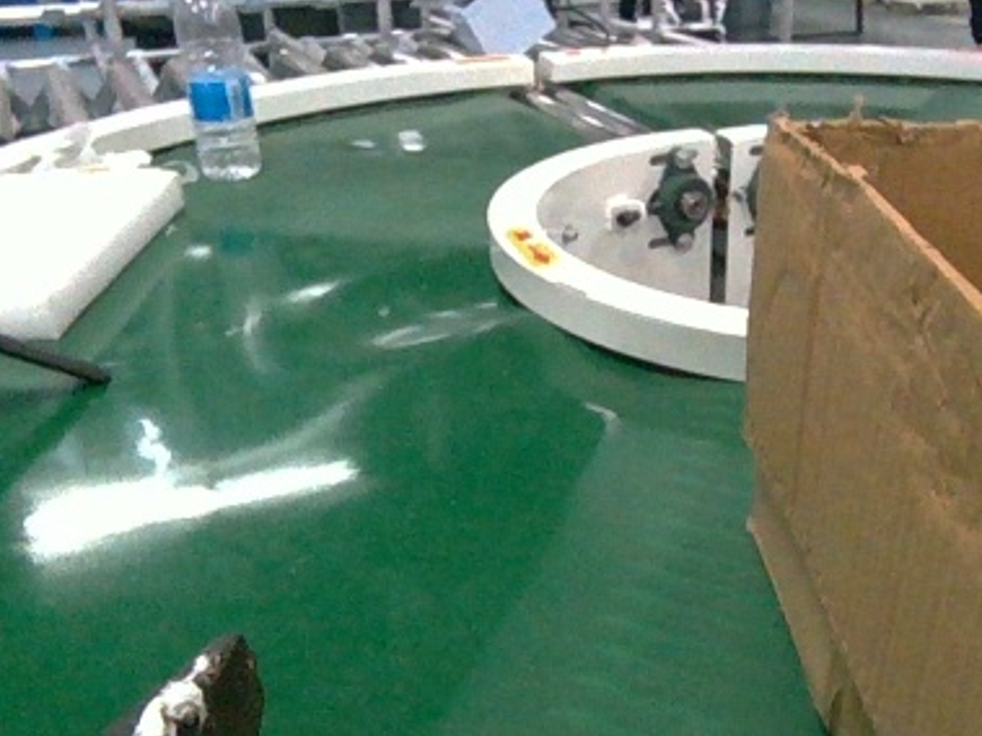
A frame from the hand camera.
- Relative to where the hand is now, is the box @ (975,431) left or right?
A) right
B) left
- A)
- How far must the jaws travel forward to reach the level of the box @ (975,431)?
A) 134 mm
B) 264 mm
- A)
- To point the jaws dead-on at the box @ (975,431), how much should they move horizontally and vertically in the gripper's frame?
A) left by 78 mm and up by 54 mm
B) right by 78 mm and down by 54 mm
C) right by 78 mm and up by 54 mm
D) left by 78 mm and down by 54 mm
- B)
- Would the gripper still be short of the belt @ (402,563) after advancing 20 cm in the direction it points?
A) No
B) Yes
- B)
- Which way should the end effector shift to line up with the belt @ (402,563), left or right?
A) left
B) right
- A)
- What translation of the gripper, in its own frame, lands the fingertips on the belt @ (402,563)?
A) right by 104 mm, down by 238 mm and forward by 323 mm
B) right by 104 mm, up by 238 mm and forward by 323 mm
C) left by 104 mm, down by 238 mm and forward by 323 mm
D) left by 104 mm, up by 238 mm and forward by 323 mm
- C)
